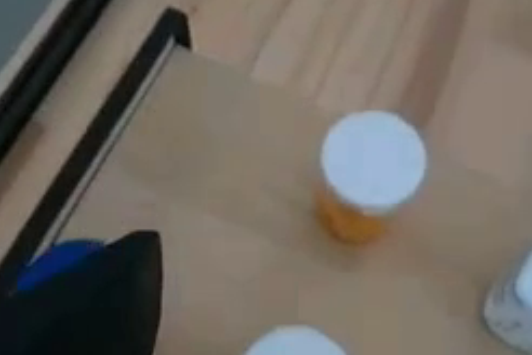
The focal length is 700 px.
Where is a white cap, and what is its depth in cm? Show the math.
Position in the image: (375, 146)
Opposite edges: (321, 162), (424, 162)
Size in the image = 424 − 321 = 103 px
Actual size ≈ 4.5 cm
Distance from the camera = focal length × actual size / size in the image = 700 × 4.5 / 103 = 30.6 cm
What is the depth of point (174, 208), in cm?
34.9
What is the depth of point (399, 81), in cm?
56.7
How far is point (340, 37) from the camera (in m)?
0.578
